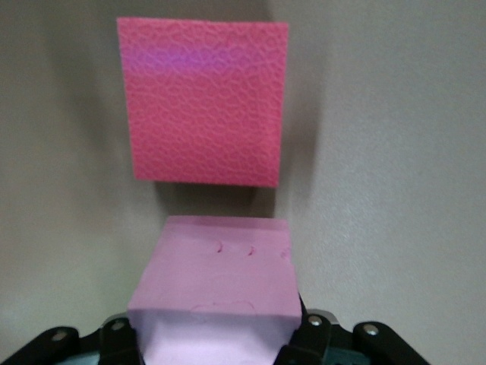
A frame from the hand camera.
Operator: width check, the red block located at 204,103 vs 100 millimetres: is it wider
(yes/no)
Robot: No.
Operator: i need the depth for the pink block located at 217,265
Robot: Approximately 119 millimetres.
Operator: For this image, determine the depth of the red block located at 204,103.
Robot: Approximately 108 millimetres.
